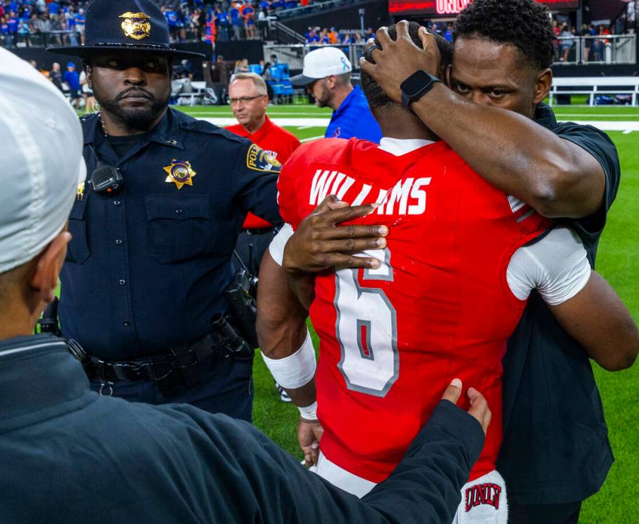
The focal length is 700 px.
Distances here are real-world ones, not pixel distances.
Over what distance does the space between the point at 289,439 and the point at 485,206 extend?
9.20 ft

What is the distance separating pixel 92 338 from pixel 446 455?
1.66 m

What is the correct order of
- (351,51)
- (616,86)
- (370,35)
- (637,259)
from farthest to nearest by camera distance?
1. (370,35)
2. (351,51)
3. (616,86)
4. (637,259)

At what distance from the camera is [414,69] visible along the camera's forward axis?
1605mm

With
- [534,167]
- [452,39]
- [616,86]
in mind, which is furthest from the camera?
[616,86]

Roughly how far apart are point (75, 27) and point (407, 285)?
1400 inches

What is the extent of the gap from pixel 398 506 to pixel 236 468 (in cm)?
33

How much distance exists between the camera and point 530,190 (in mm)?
1415

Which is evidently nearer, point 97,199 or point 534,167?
point 534,167

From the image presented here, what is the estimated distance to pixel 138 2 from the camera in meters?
2.79

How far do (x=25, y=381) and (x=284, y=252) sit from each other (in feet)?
3.46

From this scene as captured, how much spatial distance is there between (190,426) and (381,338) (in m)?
0.77

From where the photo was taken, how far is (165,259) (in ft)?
8.47

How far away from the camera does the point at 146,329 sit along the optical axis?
254 centimetres

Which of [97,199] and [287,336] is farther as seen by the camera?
[97,199]

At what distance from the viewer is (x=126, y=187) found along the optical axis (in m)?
2.58

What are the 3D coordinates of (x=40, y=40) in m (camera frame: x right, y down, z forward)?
(-12.46, -9.91, 31.05)

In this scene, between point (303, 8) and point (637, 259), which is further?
point (303, 8)

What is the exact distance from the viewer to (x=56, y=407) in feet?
2.56

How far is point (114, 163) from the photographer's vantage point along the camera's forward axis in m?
2.61

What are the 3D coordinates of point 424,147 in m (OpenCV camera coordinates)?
(0.24, -0.27, 1.61)

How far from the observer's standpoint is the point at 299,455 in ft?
12.6

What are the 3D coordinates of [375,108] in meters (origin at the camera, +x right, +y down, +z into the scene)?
(0.14, -0.38, 1.69)
